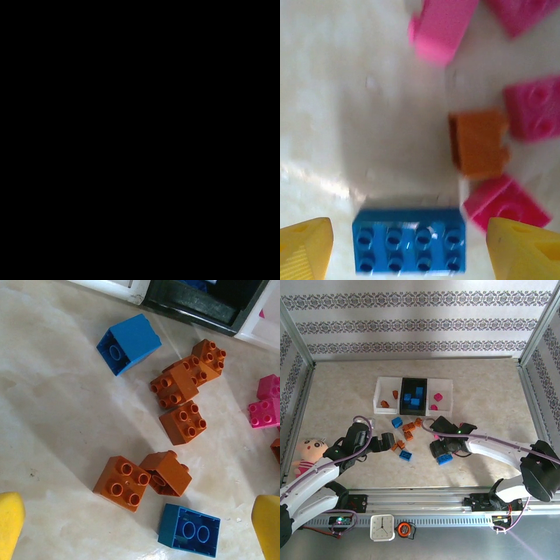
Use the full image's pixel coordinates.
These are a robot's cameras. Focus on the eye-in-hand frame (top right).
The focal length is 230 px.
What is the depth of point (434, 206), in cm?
14.3
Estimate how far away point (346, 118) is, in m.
0.138
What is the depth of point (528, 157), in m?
0.137
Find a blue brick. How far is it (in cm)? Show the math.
Position in the image: (408, 240)
Edge pixels: (353, 240), (465, 240)
Apparent span = 465 - 353 = 112 px
True span: about 6.2 cm
Distance from the camera = focal length * true span / apparent span = 230 * 6.2 / 112 = 12.7 cm
